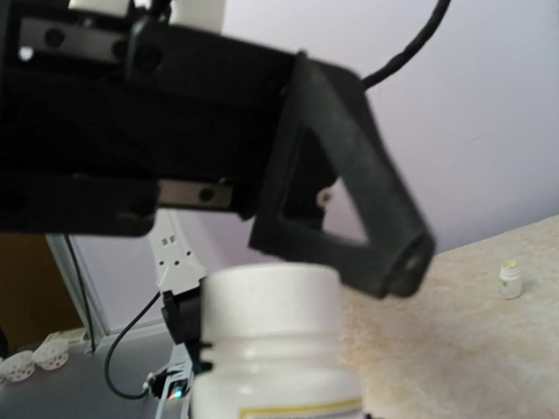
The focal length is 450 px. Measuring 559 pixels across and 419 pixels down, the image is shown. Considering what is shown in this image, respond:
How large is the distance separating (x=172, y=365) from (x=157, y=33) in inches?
24.59

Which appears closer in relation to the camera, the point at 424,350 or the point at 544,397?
the point at 544,397

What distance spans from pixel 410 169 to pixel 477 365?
0.398 m

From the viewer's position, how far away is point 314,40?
2.328 feet

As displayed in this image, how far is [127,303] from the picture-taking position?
0.798 m

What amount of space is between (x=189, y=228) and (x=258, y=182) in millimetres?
630

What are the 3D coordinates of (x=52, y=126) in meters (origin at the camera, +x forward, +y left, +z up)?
(0.119, 0.064, 0.024)

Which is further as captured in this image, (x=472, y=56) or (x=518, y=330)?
(x=472, y=56)

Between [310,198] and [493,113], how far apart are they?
76.2 centimetres

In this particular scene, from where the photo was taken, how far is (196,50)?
121mm

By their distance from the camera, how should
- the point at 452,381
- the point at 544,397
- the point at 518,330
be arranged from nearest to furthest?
1. the point at 544,397
2. the point at 452,381
3. the point at 518,330

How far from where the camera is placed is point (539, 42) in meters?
0.744

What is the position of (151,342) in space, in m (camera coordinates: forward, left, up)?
(0.739, 0.214, -0.230)

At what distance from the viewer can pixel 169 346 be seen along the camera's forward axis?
28.09 inches

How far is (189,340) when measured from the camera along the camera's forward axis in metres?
0.552

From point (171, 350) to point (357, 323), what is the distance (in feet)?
0.992

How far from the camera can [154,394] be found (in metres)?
0.587

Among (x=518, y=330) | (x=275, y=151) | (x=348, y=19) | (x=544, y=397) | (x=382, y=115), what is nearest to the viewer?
(x=275, y=151)

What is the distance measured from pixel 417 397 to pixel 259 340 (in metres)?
0.450

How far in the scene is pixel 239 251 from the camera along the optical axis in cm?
79.4

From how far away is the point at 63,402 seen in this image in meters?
0.608

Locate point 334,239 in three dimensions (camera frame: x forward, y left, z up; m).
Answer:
(0.116, -0.015, -0.008)

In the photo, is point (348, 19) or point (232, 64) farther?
point (348, 19)
